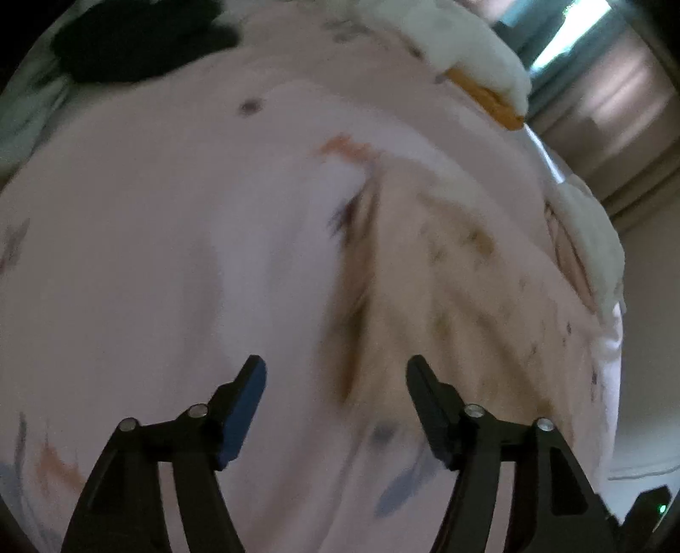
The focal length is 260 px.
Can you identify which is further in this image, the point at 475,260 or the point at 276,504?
the point at 475,260

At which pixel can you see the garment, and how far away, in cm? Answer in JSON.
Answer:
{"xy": [446, 289], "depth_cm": 20.6}

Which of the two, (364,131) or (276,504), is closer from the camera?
(276,504)

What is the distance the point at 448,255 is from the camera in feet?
0.741

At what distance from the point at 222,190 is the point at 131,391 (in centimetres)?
14.8

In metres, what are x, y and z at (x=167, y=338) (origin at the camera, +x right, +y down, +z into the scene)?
(-0.096, 0.028, 0.125)

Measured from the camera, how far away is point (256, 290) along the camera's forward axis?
0.158 meters

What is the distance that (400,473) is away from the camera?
14.6 centimetres

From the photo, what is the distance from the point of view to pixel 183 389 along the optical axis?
0.392 feet

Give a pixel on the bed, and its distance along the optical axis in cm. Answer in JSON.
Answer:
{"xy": [148, 255], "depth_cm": 13.5}

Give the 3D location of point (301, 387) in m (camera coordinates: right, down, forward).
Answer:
(-0.021, 0.058, 0.148)

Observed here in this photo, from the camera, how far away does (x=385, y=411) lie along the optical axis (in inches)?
6.34

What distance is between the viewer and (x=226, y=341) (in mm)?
140

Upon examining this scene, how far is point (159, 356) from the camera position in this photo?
0.392 feet

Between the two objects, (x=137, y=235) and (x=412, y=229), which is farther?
(x=412, y=229)

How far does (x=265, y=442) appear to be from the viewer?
127 millimetres

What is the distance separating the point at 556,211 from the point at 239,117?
1.660ft

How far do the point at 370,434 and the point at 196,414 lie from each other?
0.384ft

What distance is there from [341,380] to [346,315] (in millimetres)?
43
